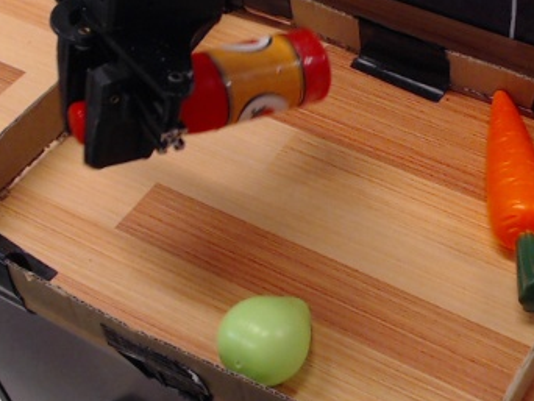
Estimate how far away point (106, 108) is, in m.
0.344
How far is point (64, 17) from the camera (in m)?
0.362
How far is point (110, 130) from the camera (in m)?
0.351
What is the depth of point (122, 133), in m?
0.367
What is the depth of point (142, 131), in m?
0.373
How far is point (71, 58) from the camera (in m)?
0.366
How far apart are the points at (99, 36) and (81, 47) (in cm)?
0.8
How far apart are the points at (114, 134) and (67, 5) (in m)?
0.056
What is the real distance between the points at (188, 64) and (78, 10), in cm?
6.2
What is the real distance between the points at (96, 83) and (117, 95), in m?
0.012
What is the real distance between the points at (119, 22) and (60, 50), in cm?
5.1
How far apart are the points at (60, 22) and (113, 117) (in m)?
0.049
